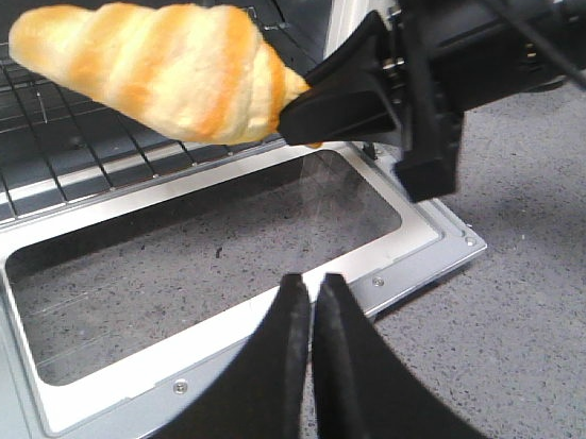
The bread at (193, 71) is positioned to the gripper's left.
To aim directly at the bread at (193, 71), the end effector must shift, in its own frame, up.
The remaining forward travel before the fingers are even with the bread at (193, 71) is 125 millimetres.
